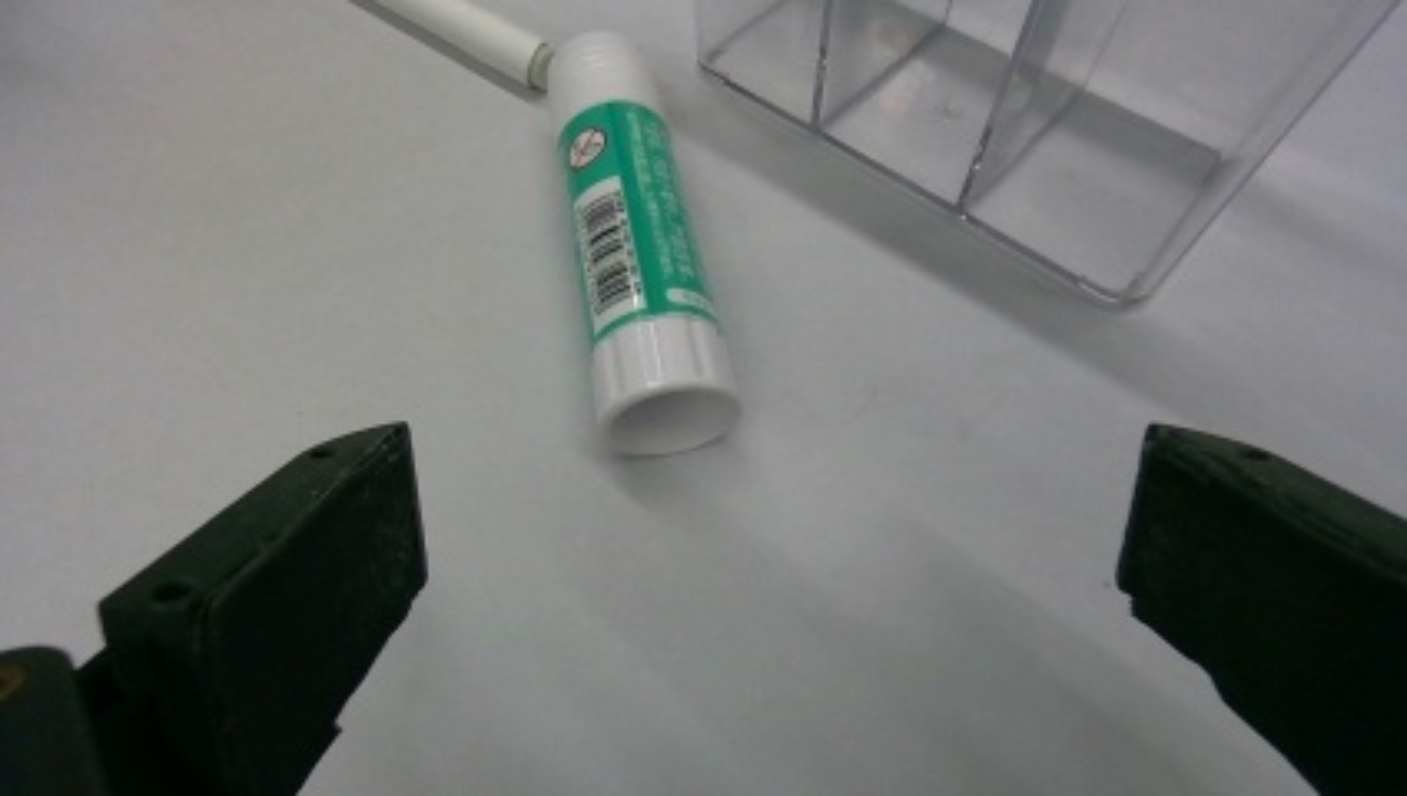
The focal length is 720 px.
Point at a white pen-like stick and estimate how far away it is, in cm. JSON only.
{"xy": [486, 38], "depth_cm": 19.5}
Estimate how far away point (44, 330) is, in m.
0.160
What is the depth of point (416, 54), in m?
0.204
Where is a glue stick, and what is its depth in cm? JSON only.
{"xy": [662, 373], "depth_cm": 12.0}
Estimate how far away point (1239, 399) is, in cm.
14.0
